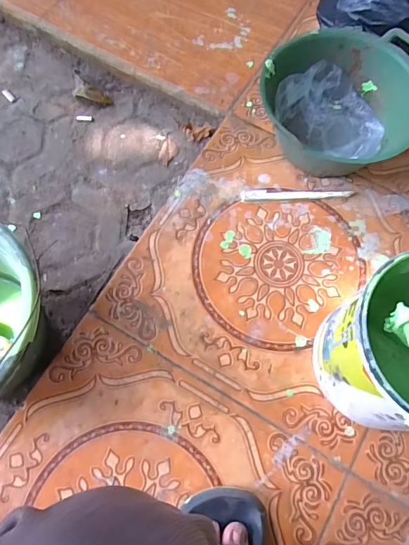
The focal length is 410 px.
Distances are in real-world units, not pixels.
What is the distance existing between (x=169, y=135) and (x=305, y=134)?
0.754 feet

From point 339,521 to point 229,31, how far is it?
80.7 cm

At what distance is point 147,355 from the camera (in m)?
0.561

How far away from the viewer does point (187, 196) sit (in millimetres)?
648

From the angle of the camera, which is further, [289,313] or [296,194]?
[296,194]

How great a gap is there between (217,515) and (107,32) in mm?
806

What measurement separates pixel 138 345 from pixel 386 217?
1.382 ft

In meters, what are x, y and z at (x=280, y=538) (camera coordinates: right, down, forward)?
(0.091, 0.316, 0.490)

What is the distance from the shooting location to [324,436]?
0.529 meters

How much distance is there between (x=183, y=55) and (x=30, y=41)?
0.984 feet

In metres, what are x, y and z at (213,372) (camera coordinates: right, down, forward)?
(0.012, 0.134, 0.553)

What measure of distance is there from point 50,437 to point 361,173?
0.594 metres

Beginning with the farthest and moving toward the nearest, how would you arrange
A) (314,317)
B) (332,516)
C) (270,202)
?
1. (270,202)
2. (314,317)
3. (332,516)

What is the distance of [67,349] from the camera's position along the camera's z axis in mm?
564

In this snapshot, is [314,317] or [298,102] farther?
[298,102]

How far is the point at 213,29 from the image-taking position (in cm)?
77.2

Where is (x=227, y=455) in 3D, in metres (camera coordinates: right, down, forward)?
(0.029, 0.230, 0.519)

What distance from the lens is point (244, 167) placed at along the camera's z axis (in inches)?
26.33

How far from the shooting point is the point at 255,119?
69.9 cm

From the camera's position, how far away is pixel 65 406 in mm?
540

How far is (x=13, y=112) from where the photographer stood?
2.383 feet

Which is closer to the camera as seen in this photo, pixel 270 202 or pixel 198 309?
pixel 198 309

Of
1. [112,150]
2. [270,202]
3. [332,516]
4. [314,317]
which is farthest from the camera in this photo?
[112,150]
